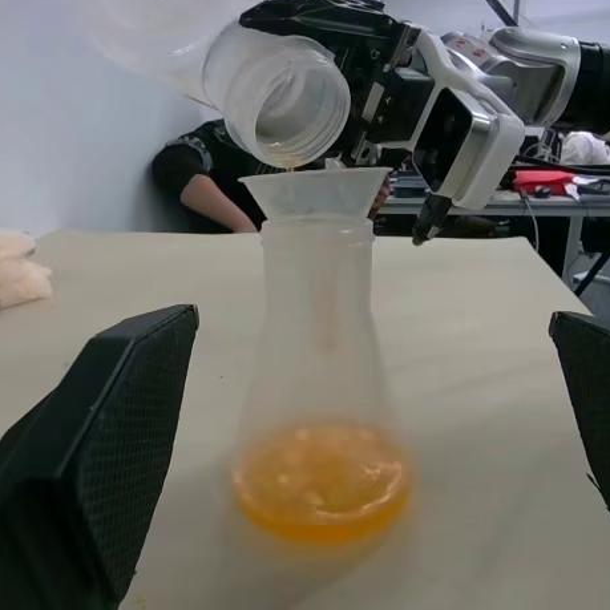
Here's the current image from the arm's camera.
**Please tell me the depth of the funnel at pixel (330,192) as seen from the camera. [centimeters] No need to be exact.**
18 cm

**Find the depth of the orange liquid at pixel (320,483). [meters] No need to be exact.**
0.23 m

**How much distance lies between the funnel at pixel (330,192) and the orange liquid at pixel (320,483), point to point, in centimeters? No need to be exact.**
13 cm

